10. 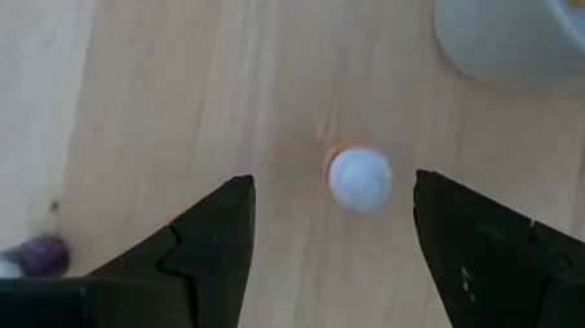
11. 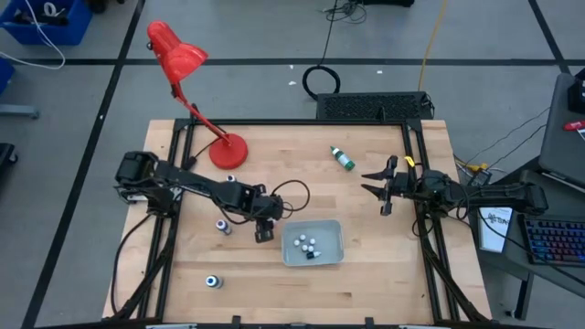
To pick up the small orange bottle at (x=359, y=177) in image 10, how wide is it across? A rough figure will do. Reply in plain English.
Probably around 2cm.
